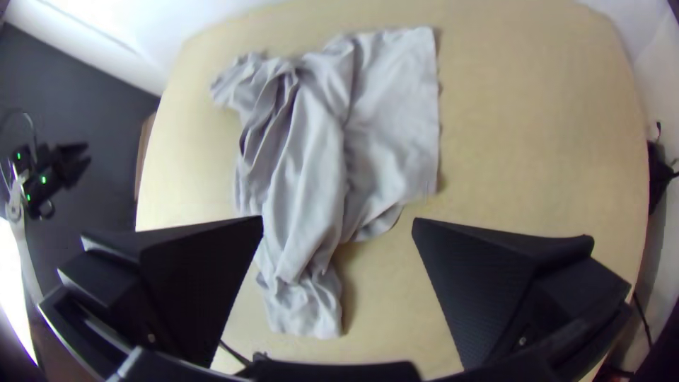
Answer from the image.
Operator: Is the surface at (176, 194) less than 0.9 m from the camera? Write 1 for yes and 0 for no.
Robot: 1
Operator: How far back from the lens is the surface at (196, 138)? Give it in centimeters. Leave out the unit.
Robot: 48.6
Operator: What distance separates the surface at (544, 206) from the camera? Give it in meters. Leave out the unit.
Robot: 0.214
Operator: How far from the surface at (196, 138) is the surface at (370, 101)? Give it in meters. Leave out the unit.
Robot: 0.401
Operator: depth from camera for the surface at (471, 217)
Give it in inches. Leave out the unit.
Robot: 9.9
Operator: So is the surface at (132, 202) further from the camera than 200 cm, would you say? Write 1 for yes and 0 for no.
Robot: 0
